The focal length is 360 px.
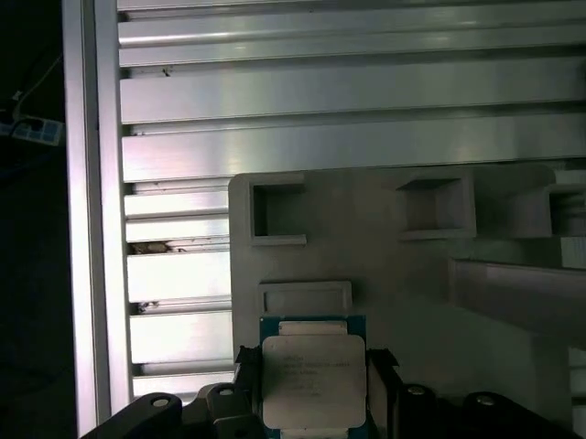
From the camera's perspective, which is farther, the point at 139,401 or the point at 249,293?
the point at 249,293

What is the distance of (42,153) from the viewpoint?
1.046m

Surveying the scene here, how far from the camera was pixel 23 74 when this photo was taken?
1.073m

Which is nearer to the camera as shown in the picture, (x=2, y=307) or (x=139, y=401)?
(x=139, y=401)

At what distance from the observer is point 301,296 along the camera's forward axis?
0.221 meters

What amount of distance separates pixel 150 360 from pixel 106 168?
131 millimetres

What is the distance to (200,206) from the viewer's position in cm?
24.1

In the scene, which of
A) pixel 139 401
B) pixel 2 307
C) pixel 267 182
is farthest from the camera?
pixel 2 307

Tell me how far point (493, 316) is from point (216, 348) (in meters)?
0.166

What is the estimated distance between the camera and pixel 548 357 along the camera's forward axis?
235 mm

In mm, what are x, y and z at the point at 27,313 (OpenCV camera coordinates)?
(-770, 259, 1037)

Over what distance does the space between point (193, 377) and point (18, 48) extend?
1298mm

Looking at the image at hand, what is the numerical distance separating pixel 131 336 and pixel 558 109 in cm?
32.9

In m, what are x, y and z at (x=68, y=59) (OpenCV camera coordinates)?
(-0.153, -0.112, 0.243)

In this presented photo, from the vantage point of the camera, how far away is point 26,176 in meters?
1.049

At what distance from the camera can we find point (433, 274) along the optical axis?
0.770 feet

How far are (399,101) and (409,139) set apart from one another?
27 mm

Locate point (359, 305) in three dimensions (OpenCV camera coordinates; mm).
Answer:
(43, 53, 233)

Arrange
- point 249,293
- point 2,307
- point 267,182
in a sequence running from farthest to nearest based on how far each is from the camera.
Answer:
point 2,307 > point 249,293 > point 267,182

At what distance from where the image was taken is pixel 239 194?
0.234 meters

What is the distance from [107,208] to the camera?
240 mm

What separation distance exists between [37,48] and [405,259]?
1.316 m

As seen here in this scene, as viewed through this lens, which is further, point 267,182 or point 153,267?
point 153,267
